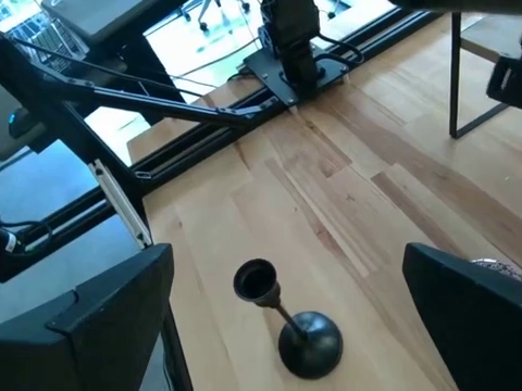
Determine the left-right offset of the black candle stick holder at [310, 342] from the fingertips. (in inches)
Right 1.5 in
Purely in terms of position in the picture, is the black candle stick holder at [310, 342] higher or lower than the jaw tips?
Lower
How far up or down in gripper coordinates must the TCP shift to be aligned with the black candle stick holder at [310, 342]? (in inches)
Down 8.3 in
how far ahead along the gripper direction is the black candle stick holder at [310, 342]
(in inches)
7.3 in
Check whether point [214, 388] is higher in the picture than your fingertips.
No
